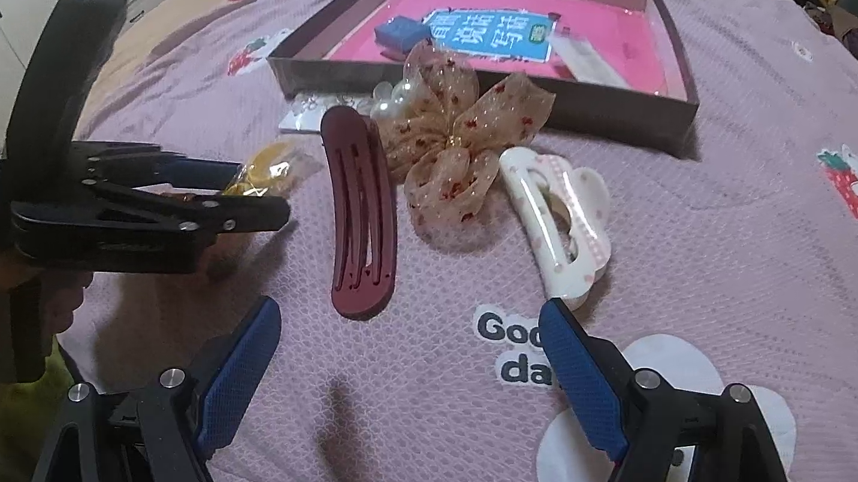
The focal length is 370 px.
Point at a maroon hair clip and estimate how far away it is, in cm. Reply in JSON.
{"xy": [364, 208], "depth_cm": 18.5}
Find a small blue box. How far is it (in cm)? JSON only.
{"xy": [401, 35], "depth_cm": 26.5}
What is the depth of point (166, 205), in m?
0.127
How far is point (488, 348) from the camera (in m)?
0.138
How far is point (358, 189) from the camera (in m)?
0.185
